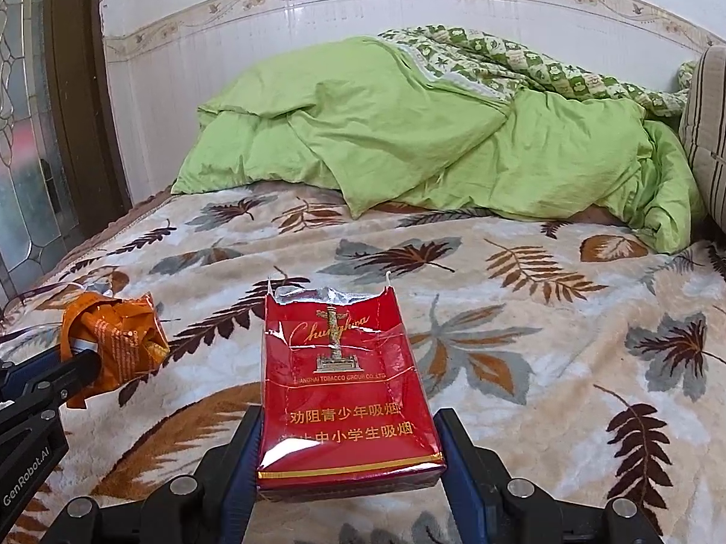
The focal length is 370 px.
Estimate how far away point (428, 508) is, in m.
0.18
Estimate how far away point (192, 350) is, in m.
0.32
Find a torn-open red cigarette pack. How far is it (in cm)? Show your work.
Position in the image: (344, 395)
Edge pixels: (261, 391), (420, 383)
Size in the image = √((420 - 261)² + (391 - 383)²) = 159 px
True size ≈ 5.0 cm
Depth = focal length × true size / size in the image = 370 × 5.0 / 159 = 11.6 cm
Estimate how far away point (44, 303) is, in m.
0.41
